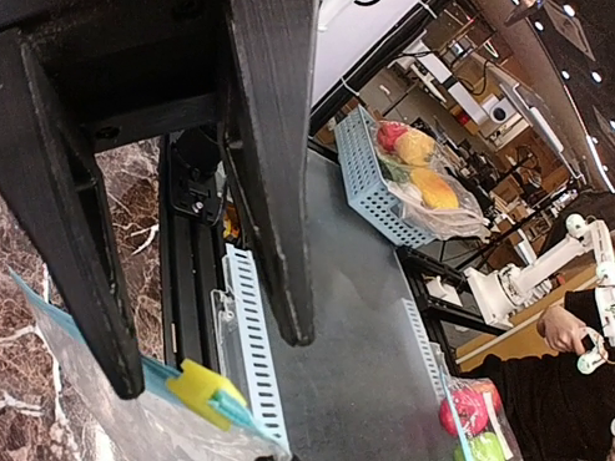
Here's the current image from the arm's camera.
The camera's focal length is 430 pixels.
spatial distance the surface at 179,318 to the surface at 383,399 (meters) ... 0.302
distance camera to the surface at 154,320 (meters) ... 0.369
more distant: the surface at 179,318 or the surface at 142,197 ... surface at 142,197
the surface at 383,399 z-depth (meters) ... 0.534
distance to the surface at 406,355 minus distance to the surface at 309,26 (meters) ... 0.559
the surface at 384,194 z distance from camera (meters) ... 0.754
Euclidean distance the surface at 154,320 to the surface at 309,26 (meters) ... 0.344
